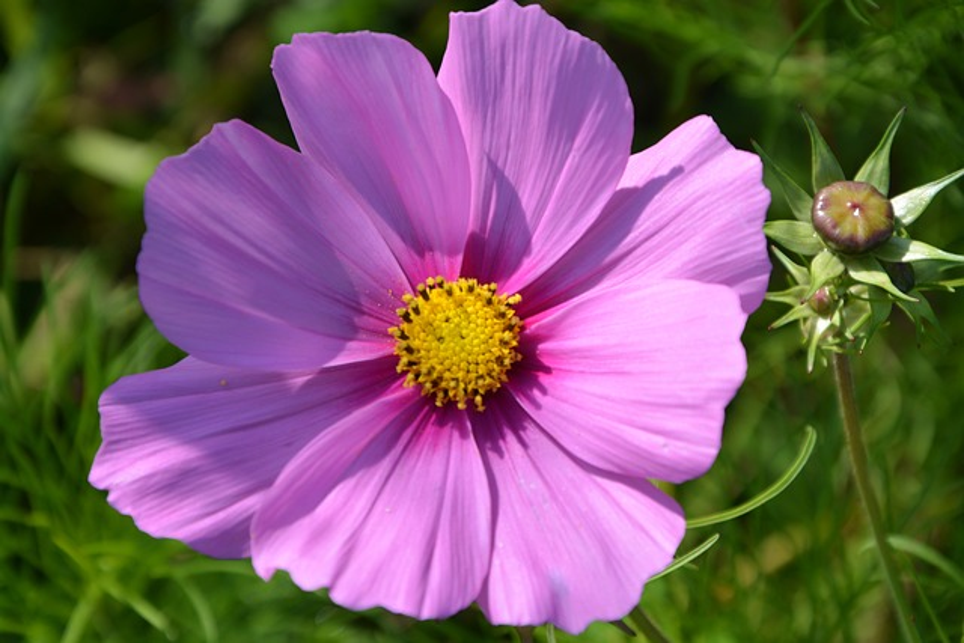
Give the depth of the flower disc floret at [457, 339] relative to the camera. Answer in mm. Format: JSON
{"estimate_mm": 214}
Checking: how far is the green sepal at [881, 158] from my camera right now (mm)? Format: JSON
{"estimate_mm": 200}
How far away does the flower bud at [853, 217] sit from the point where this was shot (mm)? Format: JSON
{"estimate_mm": 190}
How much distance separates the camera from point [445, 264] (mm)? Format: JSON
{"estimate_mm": 221}
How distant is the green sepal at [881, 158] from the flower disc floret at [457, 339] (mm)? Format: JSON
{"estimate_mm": 53}
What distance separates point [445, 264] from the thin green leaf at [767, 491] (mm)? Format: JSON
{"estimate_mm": 47}
